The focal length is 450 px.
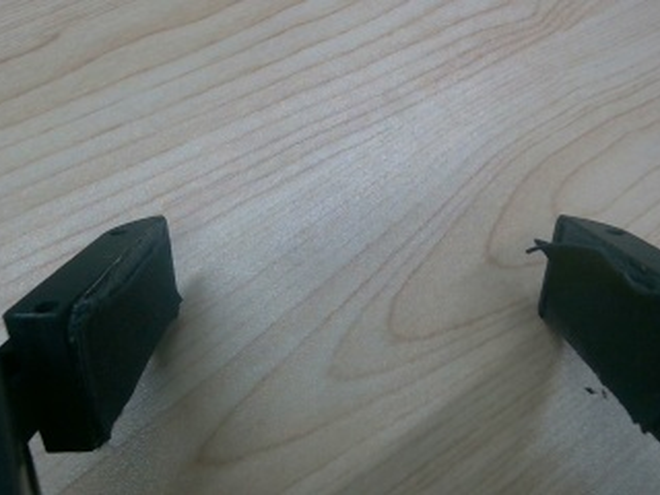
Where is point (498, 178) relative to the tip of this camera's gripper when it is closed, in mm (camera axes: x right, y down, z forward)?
(36, -21, 8)

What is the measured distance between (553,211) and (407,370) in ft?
0.188

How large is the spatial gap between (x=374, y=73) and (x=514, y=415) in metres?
0.099

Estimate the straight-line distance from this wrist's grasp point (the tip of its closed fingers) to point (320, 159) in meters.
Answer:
0.030

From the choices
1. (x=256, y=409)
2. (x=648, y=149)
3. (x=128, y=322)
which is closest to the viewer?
(x=128, y=322)

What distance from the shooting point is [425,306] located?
0.351ft

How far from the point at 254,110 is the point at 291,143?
0.052 ft

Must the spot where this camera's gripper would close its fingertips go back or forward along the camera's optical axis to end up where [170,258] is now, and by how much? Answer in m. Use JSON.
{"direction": "back", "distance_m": 0.019}

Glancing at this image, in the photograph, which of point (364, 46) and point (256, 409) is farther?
point (364, 46)

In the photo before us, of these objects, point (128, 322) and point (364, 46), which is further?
point (364, 46)

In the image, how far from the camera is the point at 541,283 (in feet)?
0.362

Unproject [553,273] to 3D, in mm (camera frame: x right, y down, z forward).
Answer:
(46, 5, 92)

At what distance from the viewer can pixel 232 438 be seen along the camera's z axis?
0.314 feet

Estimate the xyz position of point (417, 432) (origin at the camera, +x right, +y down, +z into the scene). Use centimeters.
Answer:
(1.9, 4.0, 9.7)

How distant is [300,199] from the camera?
117mm

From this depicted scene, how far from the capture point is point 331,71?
13.4cm

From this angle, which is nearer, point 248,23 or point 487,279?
point 487,279

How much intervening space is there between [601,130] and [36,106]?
0.161 metres

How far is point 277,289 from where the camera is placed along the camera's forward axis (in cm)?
10.8

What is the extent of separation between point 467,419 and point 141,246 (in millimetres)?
77

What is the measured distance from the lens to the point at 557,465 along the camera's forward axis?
0.314 ft

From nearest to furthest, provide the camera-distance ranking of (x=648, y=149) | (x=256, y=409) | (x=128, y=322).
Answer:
(x=128, y=322) → (x=256, y=409) → (x=648, y=149)

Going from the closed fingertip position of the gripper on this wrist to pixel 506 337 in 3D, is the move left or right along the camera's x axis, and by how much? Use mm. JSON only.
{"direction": "right", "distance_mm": 32}

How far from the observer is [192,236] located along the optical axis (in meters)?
0.113

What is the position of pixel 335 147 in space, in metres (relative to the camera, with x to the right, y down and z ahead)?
(0.001, -0.027, 0.123)

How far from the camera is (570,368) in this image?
10.3 cm

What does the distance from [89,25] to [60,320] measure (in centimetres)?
11.9
